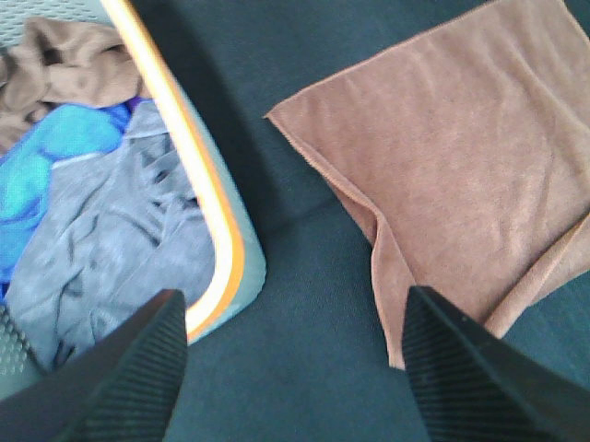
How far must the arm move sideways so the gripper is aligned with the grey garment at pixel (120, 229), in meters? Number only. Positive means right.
-0.146
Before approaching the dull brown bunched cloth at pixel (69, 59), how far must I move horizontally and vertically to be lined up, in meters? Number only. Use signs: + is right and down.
[-0.216, -0.042]
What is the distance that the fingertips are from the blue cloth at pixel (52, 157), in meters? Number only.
0.393
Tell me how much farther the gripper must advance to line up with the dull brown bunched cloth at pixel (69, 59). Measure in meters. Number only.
0.377
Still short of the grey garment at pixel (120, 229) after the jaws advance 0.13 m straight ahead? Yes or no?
Yes
